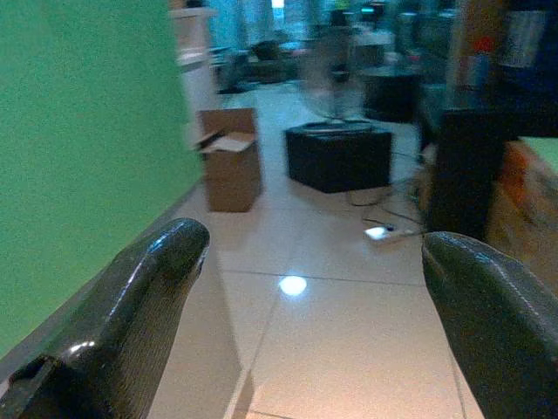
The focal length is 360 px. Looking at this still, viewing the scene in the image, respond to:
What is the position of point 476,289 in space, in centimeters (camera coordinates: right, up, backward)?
(4.2, -1.7, -7.6)

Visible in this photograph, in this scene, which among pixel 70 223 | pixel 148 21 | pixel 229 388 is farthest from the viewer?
pixel 229 388

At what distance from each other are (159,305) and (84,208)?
370mm

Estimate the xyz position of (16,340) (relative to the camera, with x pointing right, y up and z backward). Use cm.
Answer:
(-24.3, -11.8, -32.6)

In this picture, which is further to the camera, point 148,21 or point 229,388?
point 229,388

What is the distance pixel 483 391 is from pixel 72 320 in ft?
0.271

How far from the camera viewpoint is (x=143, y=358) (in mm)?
69

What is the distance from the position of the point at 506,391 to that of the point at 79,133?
0.425 m

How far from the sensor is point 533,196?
0.832 metres

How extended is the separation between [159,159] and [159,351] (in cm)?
47.5

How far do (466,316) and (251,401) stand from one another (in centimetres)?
92.1

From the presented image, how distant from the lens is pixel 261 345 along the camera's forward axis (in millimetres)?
1011

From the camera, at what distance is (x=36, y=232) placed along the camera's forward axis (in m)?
0.340

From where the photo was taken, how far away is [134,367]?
6.6 centimetres

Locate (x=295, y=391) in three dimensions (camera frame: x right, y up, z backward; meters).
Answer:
(0.035, -0.451, -0.887)

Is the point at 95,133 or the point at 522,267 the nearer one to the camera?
the point at 522,267

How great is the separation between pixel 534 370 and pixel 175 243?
0.076 metres

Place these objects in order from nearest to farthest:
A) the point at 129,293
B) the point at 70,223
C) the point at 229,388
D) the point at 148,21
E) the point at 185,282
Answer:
1. the point at 129,293
2. the point at 185,282
3. the point at 70,223
4. the point at 148,21
5. the point at 229,388

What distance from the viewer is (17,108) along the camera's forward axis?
0.318 m

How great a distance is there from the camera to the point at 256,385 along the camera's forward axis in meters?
0.912

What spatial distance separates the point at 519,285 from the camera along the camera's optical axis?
2.71 inches

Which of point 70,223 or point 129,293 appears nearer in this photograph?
point 129,293

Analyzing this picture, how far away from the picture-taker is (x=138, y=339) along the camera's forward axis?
66mm
